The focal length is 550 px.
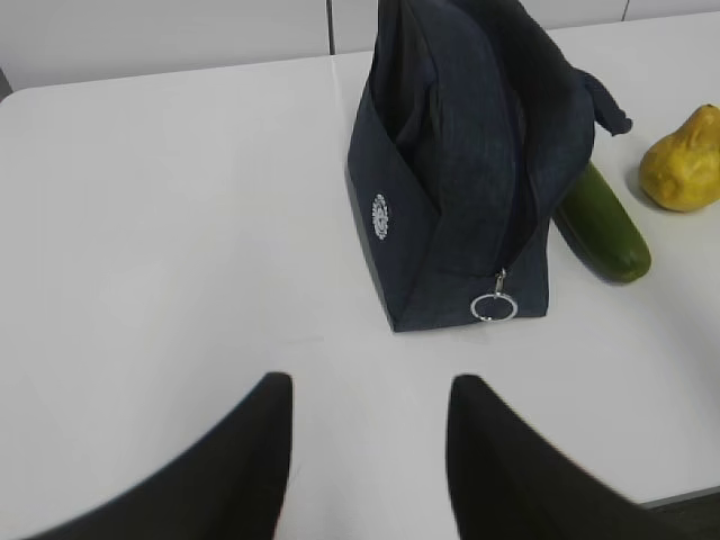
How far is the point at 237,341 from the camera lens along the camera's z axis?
1.252 ft

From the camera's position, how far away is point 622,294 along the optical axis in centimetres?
40.3

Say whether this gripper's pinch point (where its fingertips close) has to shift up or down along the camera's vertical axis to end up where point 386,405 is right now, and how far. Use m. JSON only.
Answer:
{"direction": "down", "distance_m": 0.061}

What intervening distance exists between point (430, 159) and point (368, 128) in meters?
0.117

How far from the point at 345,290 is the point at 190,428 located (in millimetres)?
140

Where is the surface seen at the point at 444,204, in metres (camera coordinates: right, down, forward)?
(0.049, -0.027, 0.316)

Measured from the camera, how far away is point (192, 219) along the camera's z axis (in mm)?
463

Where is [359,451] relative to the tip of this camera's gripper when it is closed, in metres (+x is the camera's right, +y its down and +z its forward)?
(-0.003, 0.083, 0.208)

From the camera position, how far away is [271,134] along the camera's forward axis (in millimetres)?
543

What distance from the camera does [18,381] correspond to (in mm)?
364

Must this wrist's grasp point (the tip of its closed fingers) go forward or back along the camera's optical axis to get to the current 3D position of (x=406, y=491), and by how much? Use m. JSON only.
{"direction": "forward", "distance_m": 0.192}

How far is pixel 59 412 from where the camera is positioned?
13.73 inches

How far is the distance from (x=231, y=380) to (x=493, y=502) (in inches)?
11.68

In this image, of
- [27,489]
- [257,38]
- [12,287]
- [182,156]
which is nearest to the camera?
[27,489]

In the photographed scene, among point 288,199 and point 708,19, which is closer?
point 288,199

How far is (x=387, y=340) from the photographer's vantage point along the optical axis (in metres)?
0.380

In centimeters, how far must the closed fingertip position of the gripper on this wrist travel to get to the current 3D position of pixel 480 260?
22.1

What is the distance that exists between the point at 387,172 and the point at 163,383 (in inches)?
8.15

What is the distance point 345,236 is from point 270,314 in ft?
0.304

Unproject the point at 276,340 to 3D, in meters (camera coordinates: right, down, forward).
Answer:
(-0.058, 0.061, 0.382)

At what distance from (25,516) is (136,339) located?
120 millimetres

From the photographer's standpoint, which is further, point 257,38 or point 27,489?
point 257,38

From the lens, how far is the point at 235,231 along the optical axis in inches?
17.84

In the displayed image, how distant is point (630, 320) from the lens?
0.387m

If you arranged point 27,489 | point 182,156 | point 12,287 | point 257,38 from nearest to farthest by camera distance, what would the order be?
point 27,489 → point 12,287 → point 182,156 → point 257,38

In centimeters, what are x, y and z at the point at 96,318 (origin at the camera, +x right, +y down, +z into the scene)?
(-18.8, 4.8, 39.7)

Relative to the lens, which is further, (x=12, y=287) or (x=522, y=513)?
(x=12, y=287)
